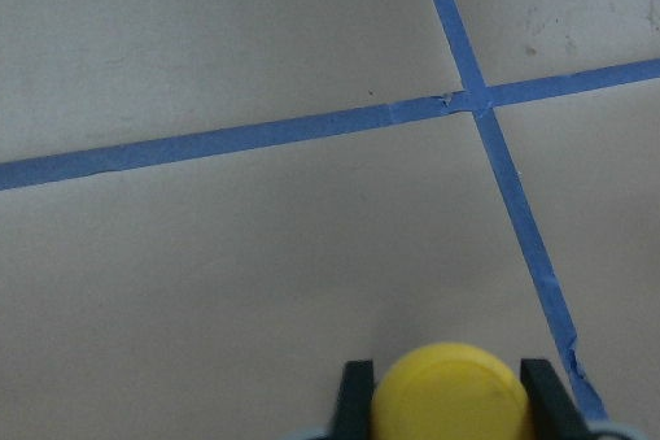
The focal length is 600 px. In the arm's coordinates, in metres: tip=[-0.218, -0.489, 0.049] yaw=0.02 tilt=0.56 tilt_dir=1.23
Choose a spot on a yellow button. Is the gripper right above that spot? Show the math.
Yellow button: pixel (449, 409)
Where the gripper would land: (447, 403)
Error right in the image ≈ -0.007 m
Error up in the image ≈ -0.003 m
Image right, in the arm's axes = (cos(yaw), sin(yaw)) = (cos(0.02), sin(0.02)) = (1.000, 0.020)
Image up, in the arm's axes = (-sin(yaw), cos(yaw)) = (-0.020, 1.000)
Move = error right * image right + error up * image up = -0.007 * (1.000, 0.020) + (-0.003) * (-0.020, 1.000) = (-0.007, -0.003) m
Target = tip + move = (-0.218, -0.489) + (-0.007, -0.003) = (-0.225, -0.492) m
Distance to move = sqrt((-0.007)^2 + (-0.003)^2) = 0.008 m
Lined up (within 0.02 m)? 0.008 < 0.02, so yes
